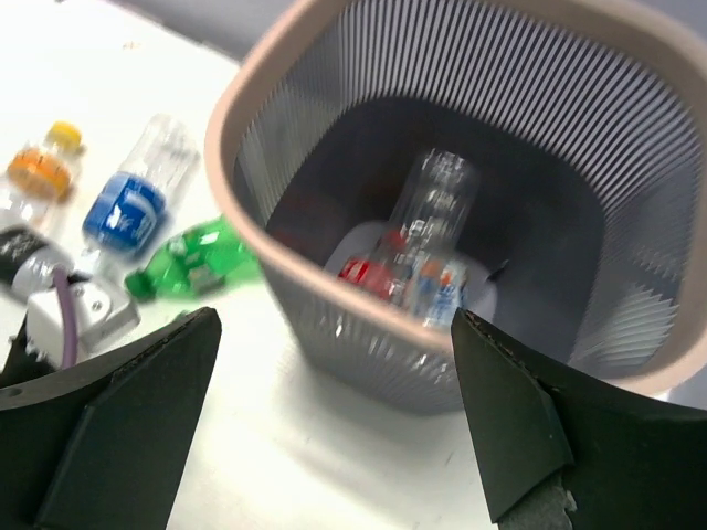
The green bottle seen at x=207, y=258 sits 33.1 centimeters from the gripper's fingertips.
